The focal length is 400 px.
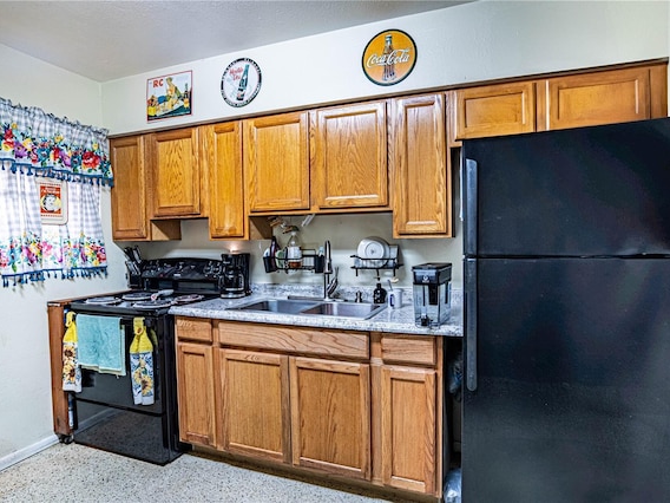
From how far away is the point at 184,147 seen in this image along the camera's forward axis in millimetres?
2762

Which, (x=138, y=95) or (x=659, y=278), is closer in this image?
(x=659, y=278)

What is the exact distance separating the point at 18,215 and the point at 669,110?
3.51m

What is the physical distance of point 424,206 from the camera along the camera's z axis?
83.8 inches

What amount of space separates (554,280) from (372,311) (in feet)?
3.73

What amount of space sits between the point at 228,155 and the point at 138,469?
6.40 ft

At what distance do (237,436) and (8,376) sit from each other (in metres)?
1.46

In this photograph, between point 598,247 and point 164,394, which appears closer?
point 598,247

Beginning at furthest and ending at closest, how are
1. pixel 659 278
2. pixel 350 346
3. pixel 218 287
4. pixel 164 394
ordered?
pixel 218 287 → pixel 164 394 → pixel 350 346 → pixel 659 278

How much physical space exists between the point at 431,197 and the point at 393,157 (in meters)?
0.31

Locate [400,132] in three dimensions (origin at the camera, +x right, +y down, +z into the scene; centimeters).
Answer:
(35, -64, 215)

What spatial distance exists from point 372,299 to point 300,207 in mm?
728

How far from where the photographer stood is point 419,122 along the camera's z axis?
2.11 meters

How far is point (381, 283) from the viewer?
2.53 meters

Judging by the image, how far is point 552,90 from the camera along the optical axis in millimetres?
1860

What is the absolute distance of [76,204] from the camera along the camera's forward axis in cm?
288

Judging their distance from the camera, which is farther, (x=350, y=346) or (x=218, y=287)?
(x=218, y=287)

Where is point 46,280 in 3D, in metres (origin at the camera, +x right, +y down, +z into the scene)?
(-1.89, 0.19, 2.72)

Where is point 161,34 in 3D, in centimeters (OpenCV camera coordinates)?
(-100, -124, 235)

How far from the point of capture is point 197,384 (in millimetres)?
2419

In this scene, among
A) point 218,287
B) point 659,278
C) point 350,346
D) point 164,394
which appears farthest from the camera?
point 218,287

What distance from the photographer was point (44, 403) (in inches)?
106

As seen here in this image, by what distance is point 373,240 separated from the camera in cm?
244
